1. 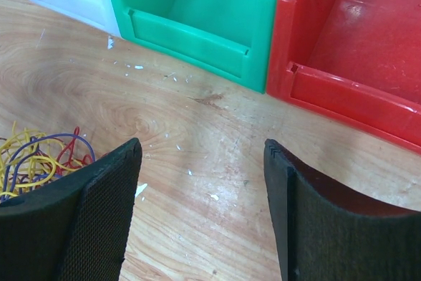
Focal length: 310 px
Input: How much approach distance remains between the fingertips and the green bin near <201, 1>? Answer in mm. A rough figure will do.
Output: 143mm
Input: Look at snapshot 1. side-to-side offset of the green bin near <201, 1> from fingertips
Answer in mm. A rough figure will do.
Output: 6mm left
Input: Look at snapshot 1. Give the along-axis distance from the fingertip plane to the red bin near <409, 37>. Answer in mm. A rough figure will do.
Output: 74mm
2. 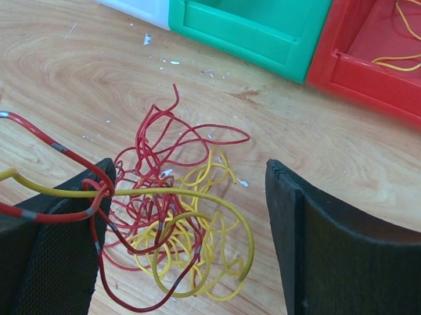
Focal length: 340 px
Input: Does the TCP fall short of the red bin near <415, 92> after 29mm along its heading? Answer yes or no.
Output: yes
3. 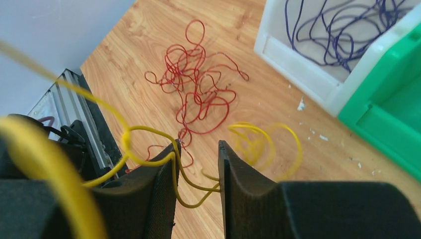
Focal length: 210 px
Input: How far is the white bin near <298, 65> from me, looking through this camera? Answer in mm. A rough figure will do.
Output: 209mm
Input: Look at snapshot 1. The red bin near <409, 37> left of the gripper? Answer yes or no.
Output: no
